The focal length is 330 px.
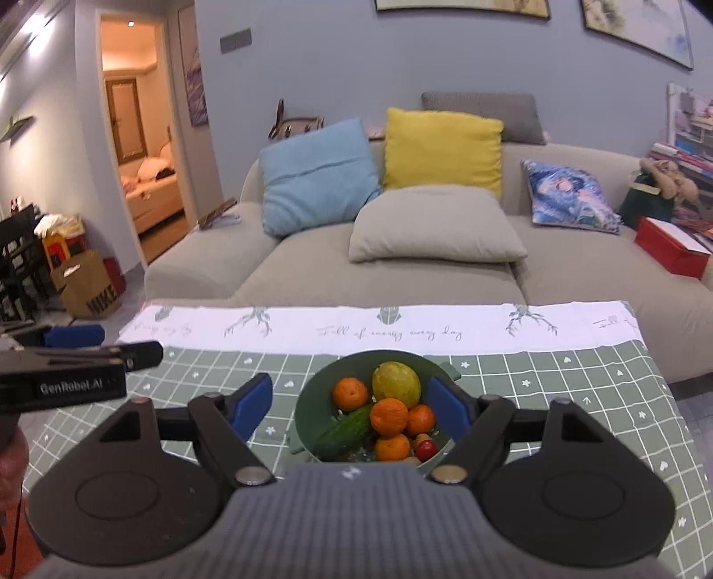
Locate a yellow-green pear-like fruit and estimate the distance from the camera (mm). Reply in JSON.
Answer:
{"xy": [395, 383], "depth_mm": 401}

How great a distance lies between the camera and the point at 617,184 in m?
1.00

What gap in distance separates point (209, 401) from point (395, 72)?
1510mm

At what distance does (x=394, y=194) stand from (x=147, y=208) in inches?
121.78

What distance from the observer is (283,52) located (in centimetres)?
119.7

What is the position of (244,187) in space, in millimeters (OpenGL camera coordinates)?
(-470, 497, -1360)

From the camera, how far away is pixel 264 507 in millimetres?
44

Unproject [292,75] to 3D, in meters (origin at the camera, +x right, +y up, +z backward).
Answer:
(-0.271, 1.020, -1.255)

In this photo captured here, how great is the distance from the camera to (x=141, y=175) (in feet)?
12.88

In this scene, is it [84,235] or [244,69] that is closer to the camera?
[244,69]

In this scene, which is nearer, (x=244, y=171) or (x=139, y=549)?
(x=139, y=549)

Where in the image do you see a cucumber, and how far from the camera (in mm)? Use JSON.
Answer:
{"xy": [346, 430], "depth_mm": 354}

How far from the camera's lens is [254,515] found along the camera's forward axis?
4.2 centimetres

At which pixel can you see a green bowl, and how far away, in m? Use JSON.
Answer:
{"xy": [312, 401], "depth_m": 0.414}

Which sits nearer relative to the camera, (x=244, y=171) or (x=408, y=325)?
(x=408, y=325)

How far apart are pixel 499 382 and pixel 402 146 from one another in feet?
3.09

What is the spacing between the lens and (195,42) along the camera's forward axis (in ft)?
6.33

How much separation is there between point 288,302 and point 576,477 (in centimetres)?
73.5

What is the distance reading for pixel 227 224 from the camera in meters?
1.09

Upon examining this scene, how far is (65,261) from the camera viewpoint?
166.1cm

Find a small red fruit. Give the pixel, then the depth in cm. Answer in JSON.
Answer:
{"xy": [426, 449], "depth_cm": 35.5}
